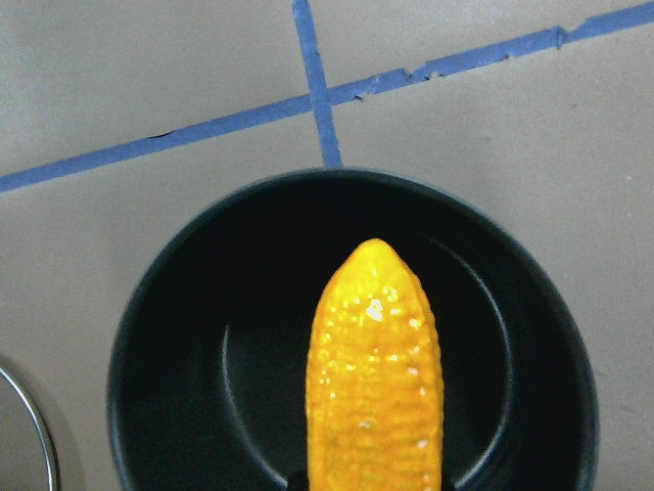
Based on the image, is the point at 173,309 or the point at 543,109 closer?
the point at 173,309

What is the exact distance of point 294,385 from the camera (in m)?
0.25

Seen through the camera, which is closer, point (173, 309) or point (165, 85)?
point (173, 309)

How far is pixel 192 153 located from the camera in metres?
0.27

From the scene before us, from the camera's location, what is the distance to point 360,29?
0.847 ft

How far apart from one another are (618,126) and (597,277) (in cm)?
7.6

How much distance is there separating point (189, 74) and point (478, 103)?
0.539ft

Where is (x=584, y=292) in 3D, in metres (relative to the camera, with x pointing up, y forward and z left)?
(-0.024, 0.234, -0.127)

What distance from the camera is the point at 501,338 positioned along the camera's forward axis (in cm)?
23.1

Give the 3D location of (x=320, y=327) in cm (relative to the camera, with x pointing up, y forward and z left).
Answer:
(-2.9, 16.2, 0.3)

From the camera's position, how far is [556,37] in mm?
239

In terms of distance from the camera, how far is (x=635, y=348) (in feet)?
0.75

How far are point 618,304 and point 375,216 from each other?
0.417ft

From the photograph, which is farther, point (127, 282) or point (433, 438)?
point (127, 282)

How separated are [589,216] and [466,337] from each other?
0.09 m

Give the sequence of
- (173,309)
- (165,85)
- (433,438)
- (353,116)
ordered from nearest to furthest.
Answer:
(433,438) → (173,309) → (353,116) → (165,85)

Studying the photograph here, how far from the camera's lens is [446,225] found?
0.687ft

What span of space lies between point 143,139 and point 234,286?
11.0cm

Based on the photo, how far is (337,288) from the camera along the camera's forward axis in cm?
16.3

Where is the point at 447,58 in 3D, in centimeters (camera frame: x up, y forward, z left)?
(9.8, 24.9, -6.3)

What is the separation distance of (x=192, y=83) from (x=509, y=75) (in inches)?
6.90

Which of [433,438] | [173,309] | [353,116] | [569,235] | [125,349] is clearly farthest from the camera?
[353,116]

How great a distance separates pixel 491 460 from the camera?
0.23 meters
